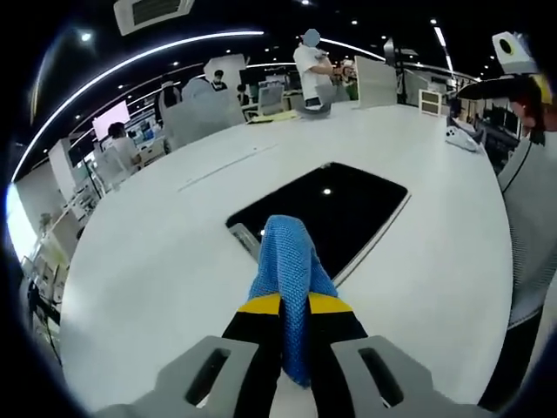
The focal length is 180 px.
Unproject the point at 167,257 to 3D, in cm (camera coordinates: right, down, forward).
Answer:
(-16.6, 6.0, 20.6)

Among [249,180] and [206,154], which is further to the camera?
[206,154]

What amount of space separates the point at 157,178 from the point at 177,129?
55.3 centimetres

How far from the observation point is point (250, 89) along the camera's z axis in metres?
3.328

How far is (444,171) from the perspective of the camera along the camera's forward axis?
27.4cm

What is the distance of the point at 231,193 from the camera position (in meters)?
0.306

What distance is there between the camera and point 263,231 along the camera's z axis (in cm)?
21.3

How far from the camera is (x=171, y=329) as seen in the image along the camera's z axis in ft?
0.413

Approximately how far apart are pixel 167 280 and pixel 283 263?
16.0cm

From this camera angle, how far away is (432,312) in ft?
0.346

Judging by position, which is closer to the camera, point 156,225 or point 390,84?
point 156,225

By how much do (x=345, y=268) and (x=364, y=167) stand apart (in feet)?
0.728

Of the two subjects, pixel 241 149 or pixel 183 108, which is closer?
pixel 241 149

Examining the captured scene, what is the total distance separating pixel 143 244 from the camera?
234 millimetres

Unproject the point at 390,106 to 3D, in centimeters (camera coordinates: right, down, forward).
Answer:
(78.5, -82.5, 109.3)

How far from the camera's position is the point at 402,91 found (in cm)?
138.1

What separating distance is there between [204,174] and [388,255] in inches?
16.03

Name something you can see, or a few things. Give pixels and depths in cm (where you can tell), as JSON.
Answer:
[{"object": "mirror", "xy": [335, 209]}, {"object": "cleaning cloth", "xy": [287, 266], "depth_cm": 11.5}, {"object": "table", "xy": [148, 261], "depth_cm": 20.2}]
